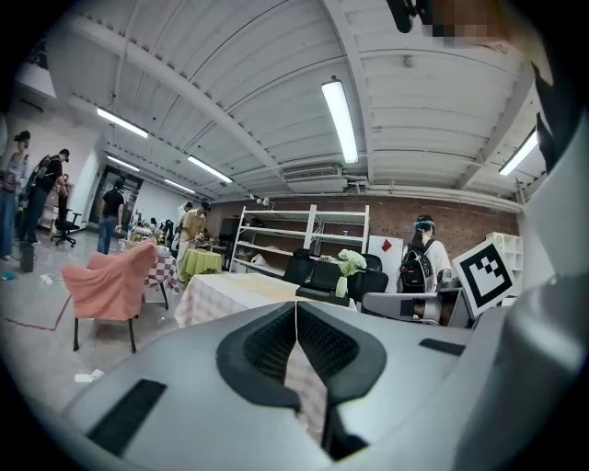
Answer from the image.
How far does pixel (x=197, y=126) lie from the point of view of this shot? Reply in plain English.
The camera is separated from pixel (x=197, y=126) by 1.89 meters.
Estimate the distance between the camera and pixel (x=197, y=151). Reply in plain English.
From the lens, pixel (x=197, y=151) is about 2.66 meters away.
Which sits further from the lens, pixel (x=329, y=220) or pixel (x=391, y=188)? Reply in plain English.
Between pixel (x=391, y=188) and pixel (x=329, y=220), the object deeper in the scene is pixel (x=329, y=220).
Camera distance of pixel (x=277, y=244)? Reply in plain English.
The depth at pixel (x=277, y=244) is 3.56 meters.
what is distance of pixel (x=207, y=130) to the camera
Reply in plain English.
The camera is separated from pixel (x=207, y=130) by 2.00 meters.
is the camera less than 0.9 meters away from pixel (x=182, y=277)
No
